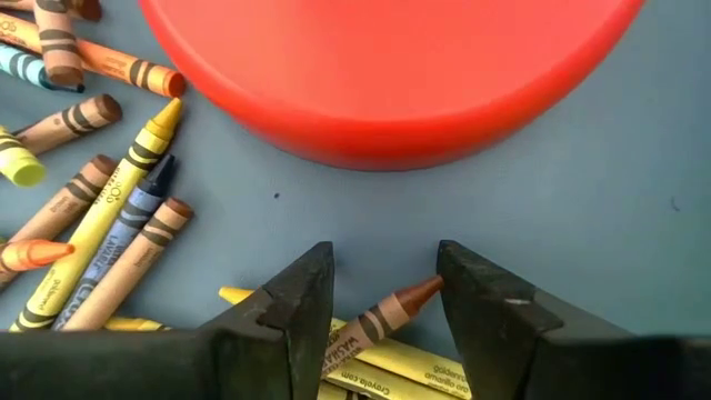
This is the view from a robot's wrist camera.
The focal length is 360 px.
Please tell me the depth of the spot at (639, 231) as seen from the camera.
10.4 cm from the camera.
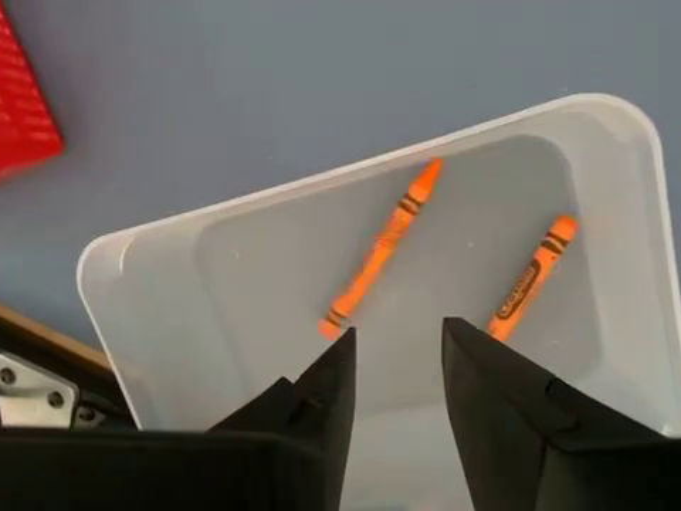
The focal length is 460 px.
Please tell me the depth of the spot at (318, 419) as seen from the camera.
6.1 cm from the camera.
